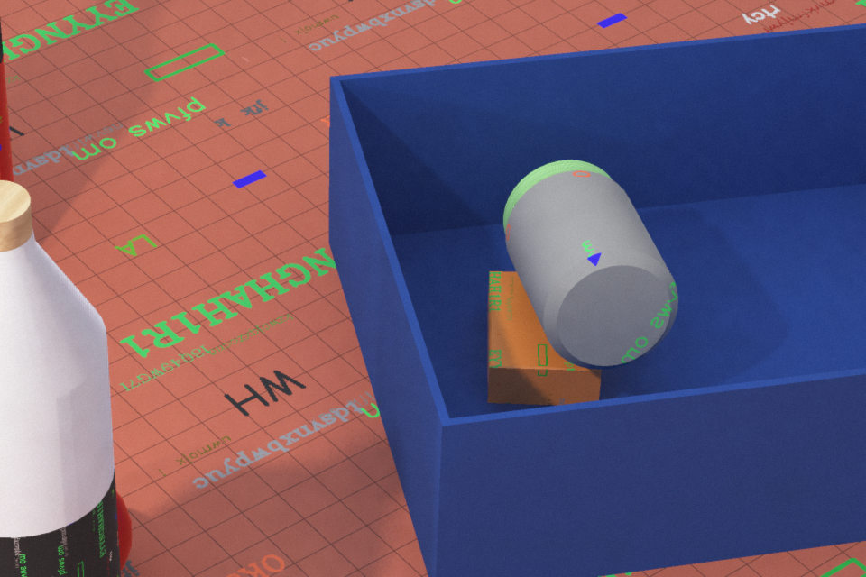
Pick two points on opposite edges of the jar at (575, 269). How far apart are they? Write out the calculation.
Actual size ≈ 7.3 cm
Opposite edges: (527, 294), (648, 233)
Apparent size = √((648 − 527)² + (294 − 233)²) = 136 px
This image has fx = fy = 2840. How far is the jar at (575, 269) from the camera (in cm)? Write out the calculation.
Depth = focal length × actual size ÷ apparent size = 2840 × 7.3 ÷ 136 = 152.4 cm
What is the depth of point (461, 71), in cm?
162.5
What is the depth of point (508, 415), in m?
1.396
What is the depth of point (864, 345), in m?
1.625
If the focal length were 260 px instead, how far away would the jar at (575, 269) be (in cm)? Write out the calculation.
Depth = focal length × actual size ÷ apparent size = 260 × 7.3 ÷ 136 = 14.0 cm
